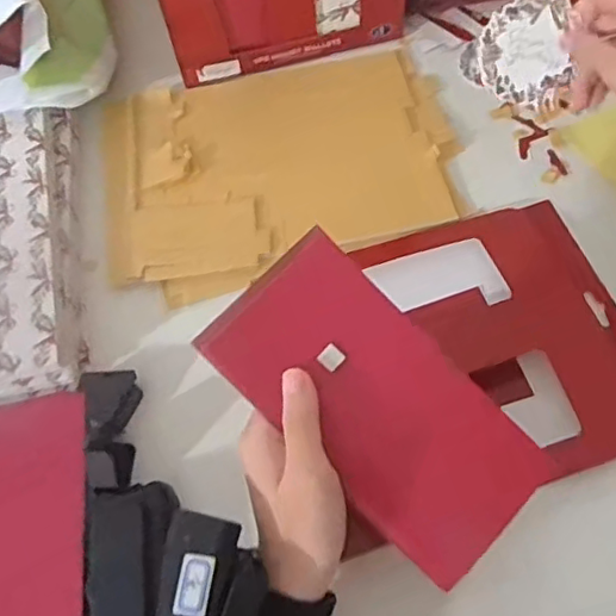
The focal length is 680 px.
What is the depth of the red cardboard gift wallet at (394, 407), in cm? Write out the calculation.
Opposite edges: (253, 283), (502, 532)
True span ≈ 18.2 cm
Apparent span = √((502 − 253)² + (532 − 283)²) = 352 px
Depth = focal length × true span / apparent span = 680 × 18.2 / 352 = 35.2 cm
